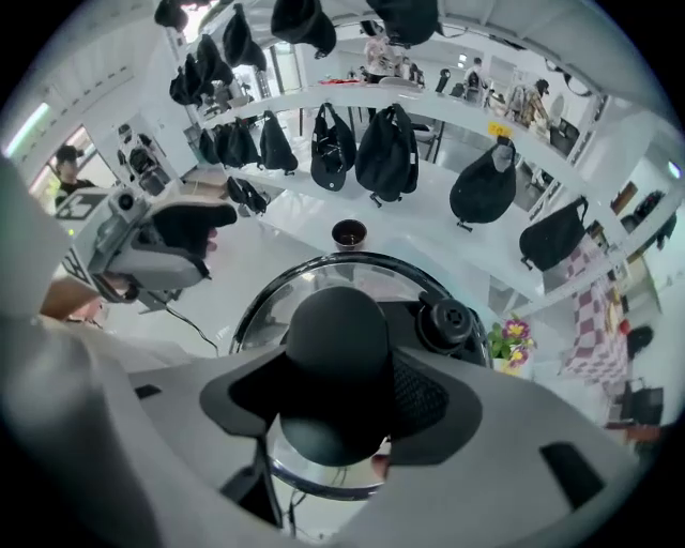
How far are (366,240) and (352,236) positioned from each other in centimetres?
9.6

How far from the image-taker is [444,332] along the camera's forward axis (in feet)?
0.341

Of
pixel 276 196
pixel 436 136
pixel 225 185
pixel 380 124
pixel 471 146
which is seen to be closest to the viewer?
pixel 380 124

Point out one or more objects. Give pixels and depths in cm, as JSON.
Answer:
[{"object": "lid knob", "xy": [334, 343], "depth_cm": 9.9}]

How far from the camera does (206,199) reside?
14.1 centimetres

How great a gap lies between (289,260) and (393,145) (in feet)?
3.639

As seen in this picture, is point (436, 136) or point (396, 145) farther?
point (436, 136)

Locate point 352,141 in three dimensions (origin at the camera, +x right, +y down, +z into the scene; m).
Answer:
(0.037, -0.406, 0.432)

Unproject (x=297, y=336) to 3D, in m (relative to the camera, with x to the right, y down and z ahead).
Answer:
(-0.030, 0.045, 0.102)

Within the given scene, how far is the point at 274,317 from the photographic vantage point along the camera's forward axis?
15.3 cm

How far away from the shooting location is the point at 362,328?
102 millimetres

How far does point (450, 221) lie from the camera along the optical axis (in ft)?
1.820

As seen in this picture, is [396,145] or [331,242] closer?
[396,145]

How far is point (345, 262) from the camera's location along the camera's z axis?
161 mm

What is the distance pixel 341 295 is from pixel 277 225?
4.282ft

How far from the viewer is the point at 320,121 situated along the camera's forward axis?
1.275 feet

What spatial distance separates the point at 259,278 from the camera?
121.1 cm

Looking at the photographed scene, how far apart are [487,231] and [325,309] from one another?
77.7cm
